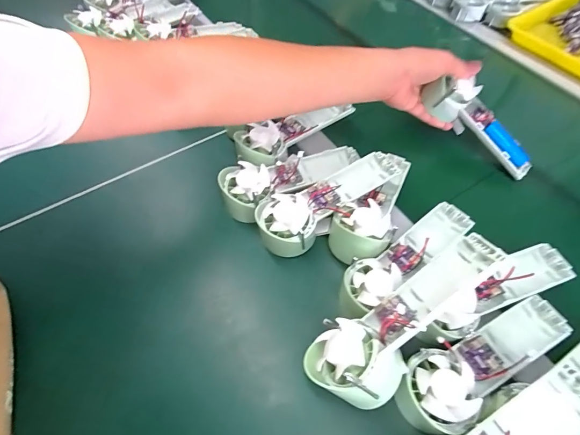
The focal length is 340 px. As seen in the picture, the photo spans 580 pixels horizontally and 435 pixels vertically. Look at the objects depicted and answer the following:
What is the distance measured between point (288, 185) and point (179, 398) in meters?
0.530

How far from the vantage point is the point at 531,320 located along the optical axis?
320 mm

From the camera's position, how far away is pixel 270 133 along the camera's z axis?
41.3 centimetres

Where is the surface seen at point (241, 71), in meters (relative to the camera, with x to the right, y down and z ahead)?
(-0.043, -0.128, 0.294)

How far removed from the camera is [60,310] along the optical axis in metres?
0.671

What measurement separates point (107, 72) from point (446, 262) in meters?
0.304

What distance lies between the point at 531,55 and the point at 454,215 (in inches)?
15.59

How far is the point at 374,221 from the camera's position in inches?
13.58

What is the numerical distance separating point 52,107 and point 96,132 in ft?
0.139

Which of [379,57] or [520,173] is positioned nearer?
[379,57]

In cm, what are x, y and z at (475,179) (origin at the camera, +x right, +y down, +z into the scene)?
(25.2, -5.2, 45.8)

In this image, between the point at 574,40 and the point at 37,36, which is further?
the point at 574,40

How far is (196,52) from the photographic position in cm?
28.5

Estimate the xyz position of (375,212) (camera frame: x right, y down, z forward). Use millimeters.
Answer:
(89, -5, 352)

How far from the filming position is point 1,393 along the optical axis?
0.286m

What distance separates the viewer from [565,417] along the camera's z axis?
9.34 inches

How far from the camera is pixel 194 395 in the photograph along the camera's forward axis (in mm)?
676

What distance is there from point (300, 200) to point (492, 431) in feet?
0.804

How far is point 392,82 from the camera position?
0.381 meters

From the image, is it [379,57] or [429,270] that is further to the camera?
[379,57]

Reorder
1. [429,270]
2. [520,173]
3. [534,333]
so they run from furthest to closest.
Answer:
[520,173] → [534,333] → [429,270]

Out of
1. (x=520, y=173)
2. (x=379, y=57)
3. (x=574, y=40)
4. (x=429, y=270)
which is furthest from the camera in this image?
(x=574, y=40)

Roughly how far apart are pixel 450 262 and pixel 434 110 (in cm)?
25.6
